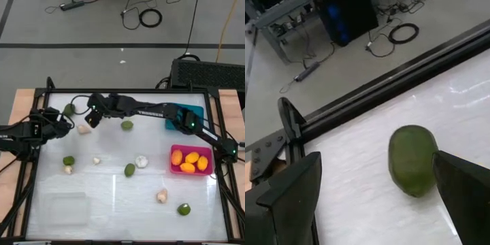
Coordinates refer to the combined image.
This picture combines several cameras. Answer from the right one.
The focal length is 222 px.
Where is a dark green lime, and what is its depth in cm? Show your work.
Location: (414, 160)
Edge pixels: (408, 194), (415, 125)
Apparent size = √((415 − 408)² + (194 − 125)²) = 69 px
Real size ≈ 6.7 cm
Distance = focal length × real size ÷ apparent size = 222 × 6.7 ÷ 69 = 21.6 cm
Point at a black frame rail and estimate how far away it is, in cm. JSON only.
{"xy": [407, 75], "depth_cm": 31.3}
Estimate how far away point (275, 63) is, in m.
2.508
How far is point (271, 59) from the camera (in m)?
2.623
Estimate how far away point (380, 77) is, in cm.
160.9
